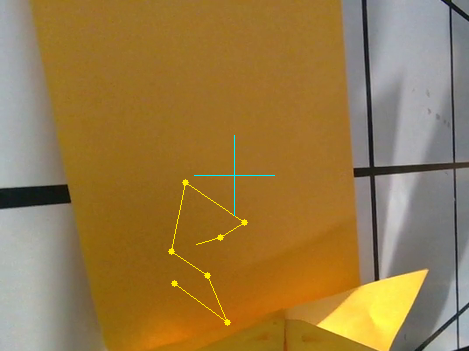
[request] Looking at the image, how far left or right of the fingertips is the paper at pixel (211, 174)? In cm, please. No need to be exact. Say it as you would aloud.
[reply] Two centimetres to the left.
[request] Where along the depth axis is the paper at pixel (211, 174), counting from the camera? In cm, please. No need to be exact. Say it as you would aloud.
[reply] Nine centimetres.
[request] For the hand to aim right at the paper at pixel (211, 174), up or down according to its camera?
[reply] Up.
